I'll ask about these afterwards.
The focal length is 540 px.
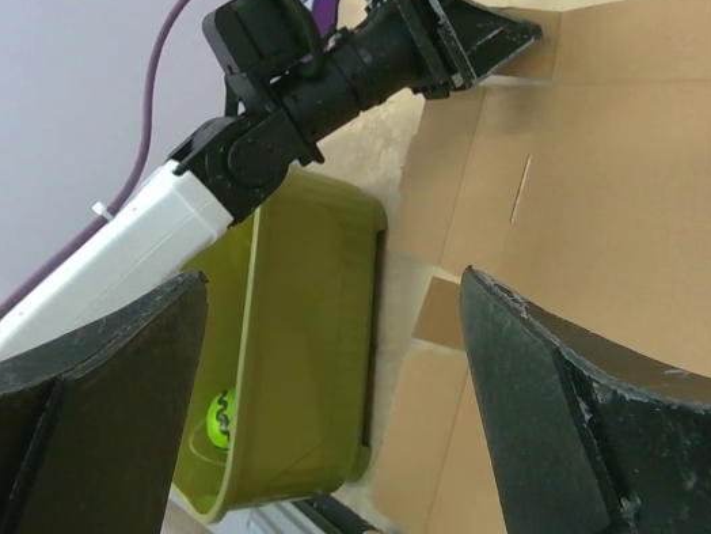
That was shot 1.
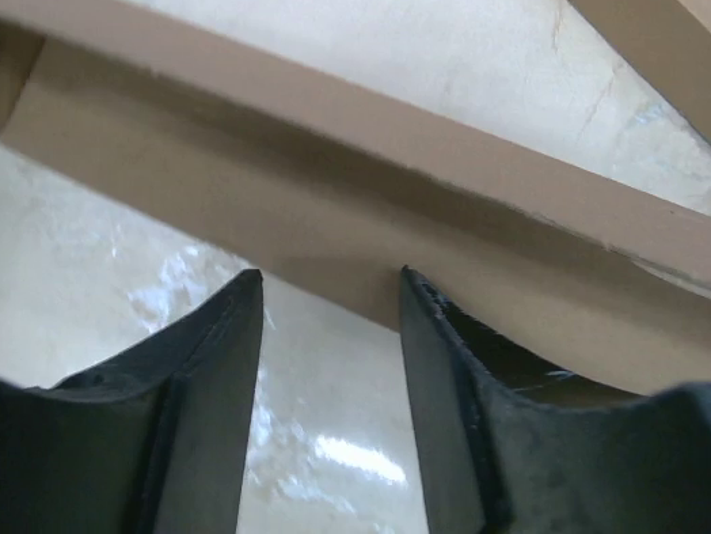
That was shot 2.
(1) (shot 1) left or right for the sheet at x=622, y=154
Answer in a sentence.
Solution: To grasp the sheet at x=622, y=154, the jaws have to slide right.
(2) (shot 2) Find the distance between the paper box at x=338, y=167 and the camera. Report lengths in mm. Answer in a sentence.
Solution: The scene depth at the paper box at x=338, y=167 is 151 mm.
